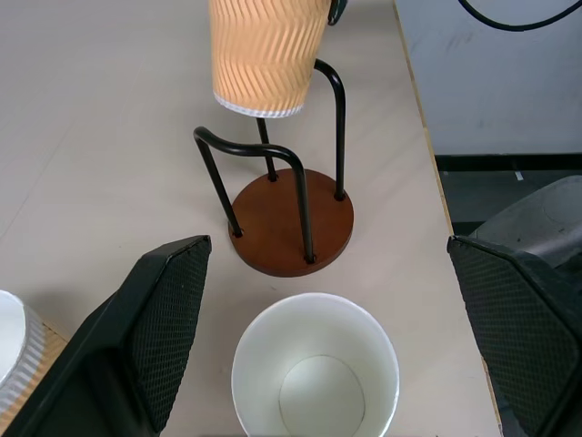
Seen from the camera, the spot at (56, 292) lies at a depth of 0.294 m.
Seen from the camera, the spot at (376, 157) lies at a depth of 0.341 m.
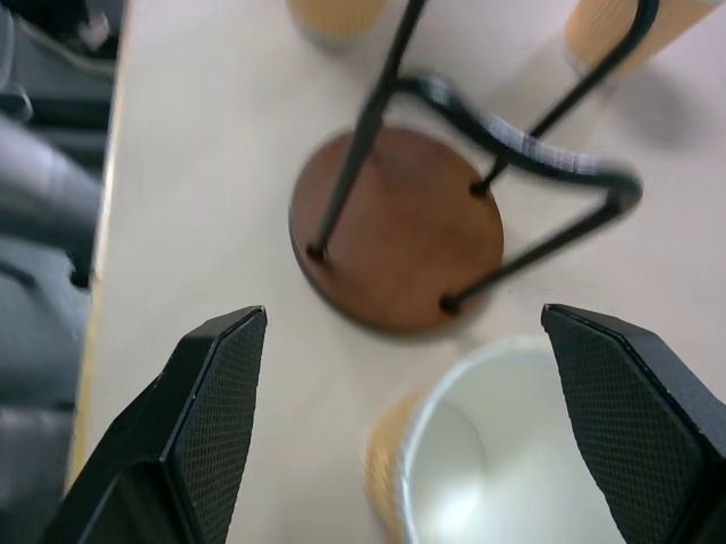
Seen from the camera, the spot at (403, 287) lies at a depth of 0.212 m.
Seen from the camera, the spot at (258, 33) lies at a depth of 0.245 m.
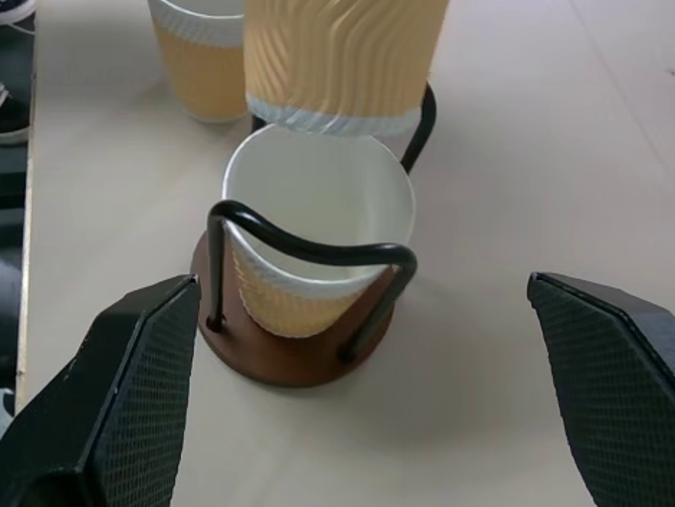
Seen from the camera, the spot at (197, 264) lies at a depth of 0.293 m.
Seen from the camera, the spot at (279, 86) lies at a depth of 0.160 m.
